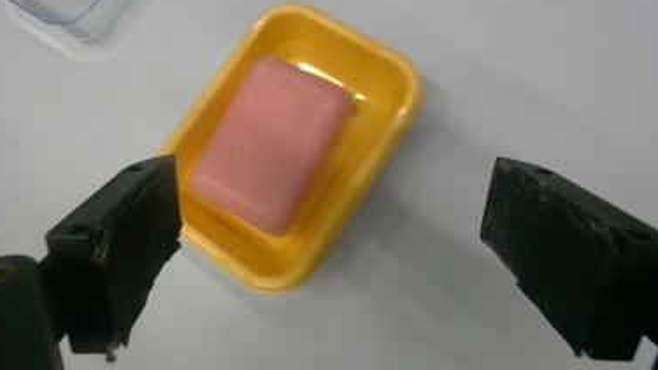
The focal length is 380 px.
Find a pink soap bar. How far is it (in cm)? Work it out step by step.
Pixel: (272, 142)
Edges: (230, 213), (309, 74)
Span in the image = sqrt((309 - 230)^2 + (213 - 74)^2) = 160 px
Physical span: about 7.5 cm
Depth = focal length * physical span / span in the image = 380 * 7.5 / 160 = 17.8 cm
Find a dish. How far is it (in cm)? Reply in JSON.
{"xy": [378, 128], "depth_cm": 19.1}
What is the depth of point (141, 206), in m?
0.077
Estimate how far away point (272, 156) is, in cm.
17.3
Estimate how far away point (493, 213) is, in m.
0.092
